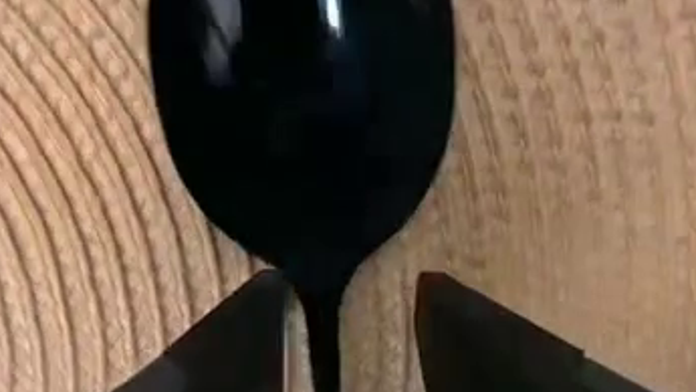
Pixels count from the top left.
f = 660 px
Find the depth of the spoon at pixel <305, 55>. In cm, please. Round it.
approx. 10 cm
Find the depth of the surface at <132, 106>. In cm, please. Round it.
approx. 11 cm
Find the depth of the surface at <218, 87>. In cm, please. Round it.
approx. 10 cm
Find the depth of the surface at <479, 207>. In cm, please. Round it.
approx. 11 cm
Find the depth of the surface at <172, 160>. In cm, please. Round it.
approx. 11 cm
